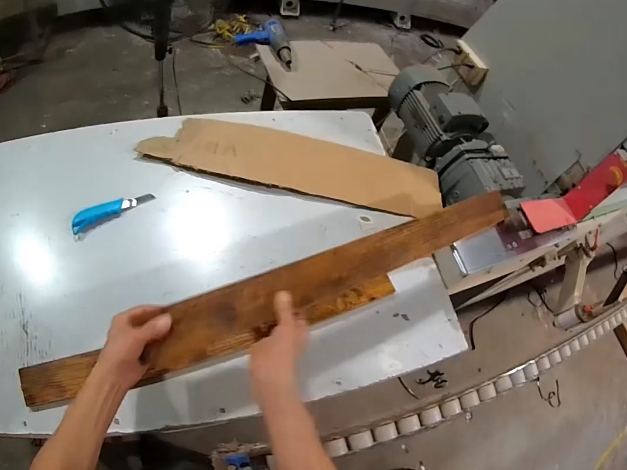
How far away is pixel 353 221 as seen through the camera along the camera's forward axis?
0.807 m

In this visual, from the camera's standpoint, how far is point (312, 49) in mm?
1348

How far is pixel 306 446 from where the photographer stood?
397mm

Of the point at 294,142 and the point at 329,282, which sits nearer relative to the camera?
the point at 329,282

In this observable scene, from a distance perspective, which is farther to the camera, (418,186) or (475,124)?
(475,124)

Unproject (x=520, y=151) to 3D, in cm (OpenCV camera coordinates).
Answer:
(68.3, -27.9, 104.1)

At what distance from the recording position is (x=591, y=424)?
1530 millimetres

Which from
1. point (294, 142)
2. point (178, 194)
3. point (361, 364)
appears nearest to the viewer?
point (361, 364)

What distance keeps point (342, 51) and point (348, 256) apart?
44.54 inches

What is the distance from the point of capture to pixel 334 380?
619 millimetres

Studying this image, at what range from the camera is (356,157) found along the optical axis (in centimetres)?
87.8

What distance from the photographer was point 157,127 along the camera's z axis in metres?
0.806

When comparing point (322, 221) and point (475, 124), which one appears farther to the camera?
point (475, 124)

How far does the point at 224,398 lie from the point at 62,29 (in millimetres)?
3138

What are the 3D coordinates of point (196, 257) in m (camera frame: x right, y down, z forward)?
(-0.233, 0.045, 0.695)

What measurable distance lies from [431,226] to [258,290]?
1.130ft

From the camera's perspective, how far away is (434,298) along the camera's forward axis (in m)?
0.755

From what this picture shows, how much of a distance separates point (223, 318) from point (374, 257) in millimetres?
264

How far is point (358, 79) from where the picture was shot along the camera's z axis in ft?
4.356

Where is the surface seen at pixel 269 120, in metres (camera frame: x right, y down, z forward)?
(-0.118, -0.294, 0.904)

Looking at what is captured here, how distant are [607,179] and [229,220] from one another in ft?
3.006

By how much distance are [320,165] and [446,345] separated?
0.496 m

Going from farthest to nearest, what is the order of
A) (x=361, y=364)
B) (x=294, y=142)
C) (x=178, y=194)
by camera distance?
(x=294, y=142)
(x=178, y=194)
(x=361, y=364)
